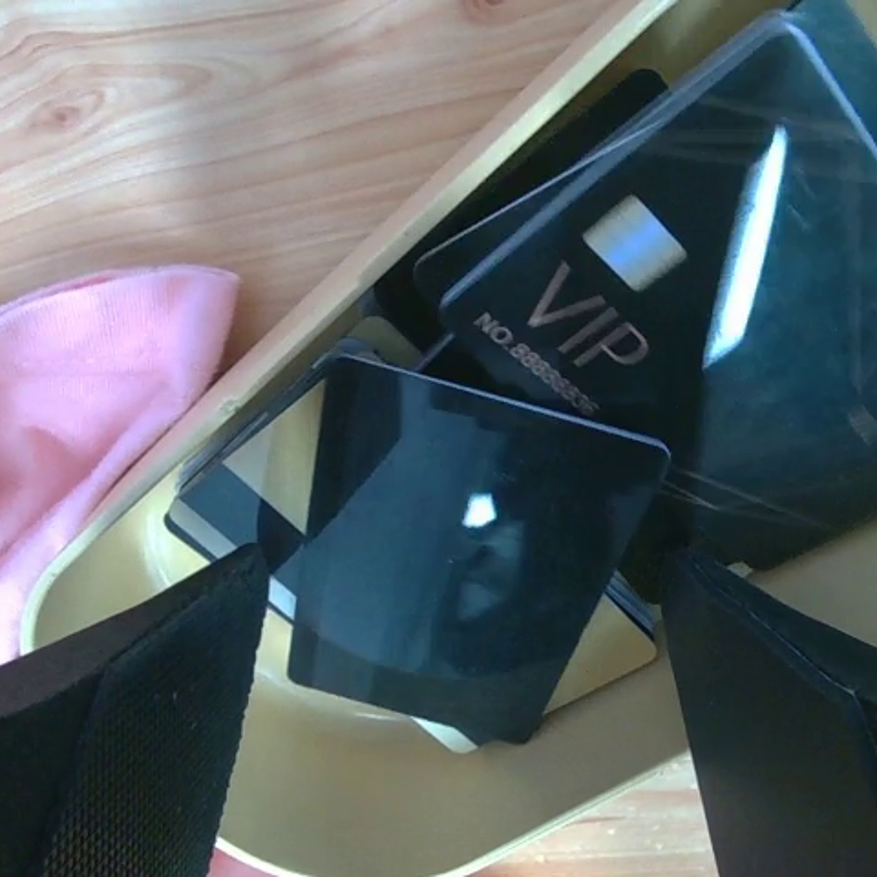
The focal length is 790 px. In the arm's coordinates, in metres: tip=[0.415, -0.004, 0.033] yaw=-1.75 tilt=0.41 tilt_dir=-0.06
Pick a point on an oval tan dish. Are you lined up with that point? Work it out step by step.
Oval tan dish: pixel (362, 803)
Where the gripper would land: (467, 544)
Gap right in the picture ≈ -0.021 m
Gap up in the picture ≈ -0.063 m
Picture right, in the arm's axes = (cos(yaw), sin(yaw)) = (cos(-1.75), sin(-1.75)) = (-0.178, -0.984)
Picture up, in the arm's axes = (-sin(yaw), cos(yaw)) = (0.984, -0.178)
Move = gap right · picture right + gap up · picture up = -0.021 · (-0.178, -0.984) + (-0.063) · (0.984, -0.178) = (-0.058, 0.032) m
Target = tip + move = (0.415, -0.004) + (-0.058, 0.032) = (0.357, 0.028) m
Distance to move = √((-0.058)² + 0.032²) = 0.066 m
Lined up (within 0.02 m)? 0.066 ≥ 0.02, so no
